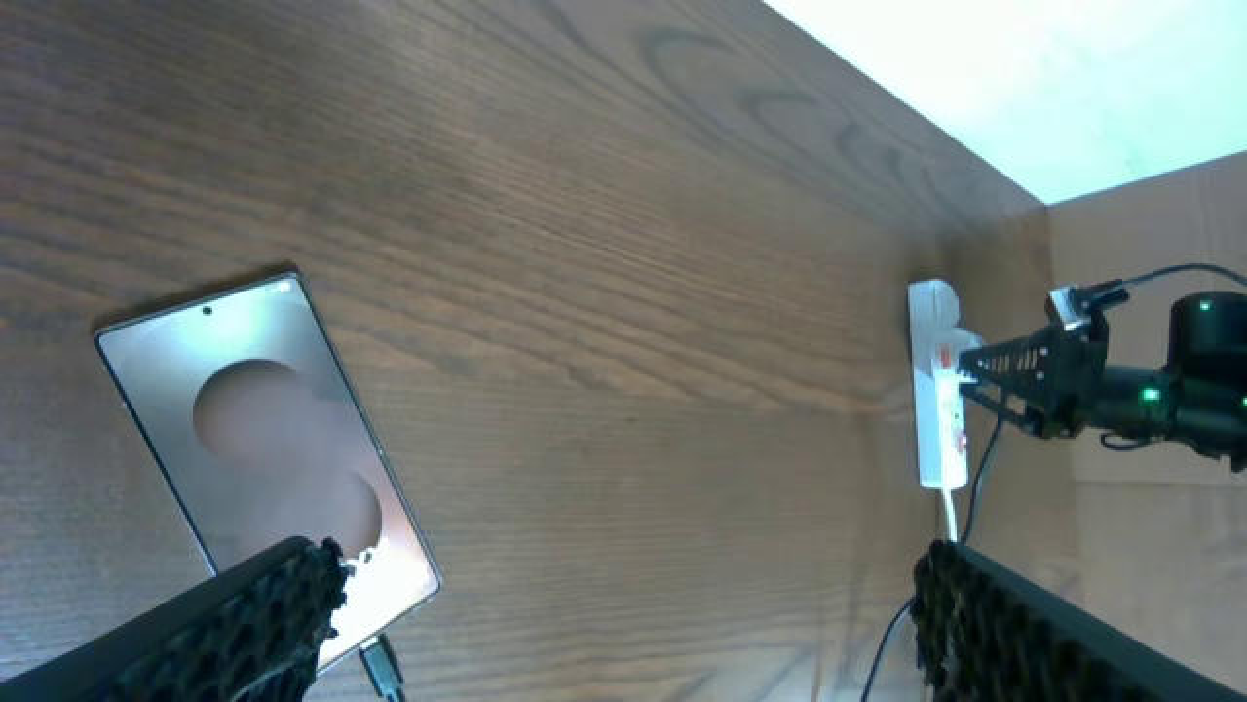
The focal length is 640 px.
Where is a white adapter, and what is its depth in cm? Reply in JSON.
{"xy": [938, 340], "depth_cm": 61.2}
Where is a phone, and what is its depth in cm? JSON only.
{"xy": [223, 363], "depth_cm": 25.5}
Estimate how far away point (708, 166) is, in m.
0.476
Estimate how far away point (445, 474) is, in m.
0.319
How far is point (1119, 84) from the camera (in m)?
0.667
